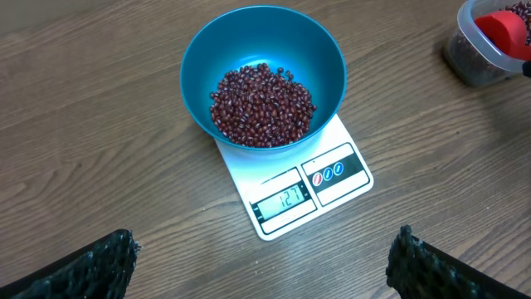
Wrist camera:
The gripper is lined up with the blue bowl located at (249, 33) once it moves 2.0 cm to the left and 5.6 cm up.
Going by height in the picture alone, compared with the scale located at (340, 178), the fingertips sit lower.
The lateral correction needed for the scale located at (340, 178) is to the right.
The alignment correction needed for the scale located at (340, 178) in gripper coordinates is 8.9 cm to the right and 10.0 cm down.
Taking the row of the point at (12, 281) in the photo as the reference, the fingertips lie above it.
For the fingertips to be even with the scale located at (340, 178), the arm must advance 20.4 cm.
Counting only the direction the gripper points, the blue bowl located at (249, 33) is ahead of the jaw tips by 27.8 cm.
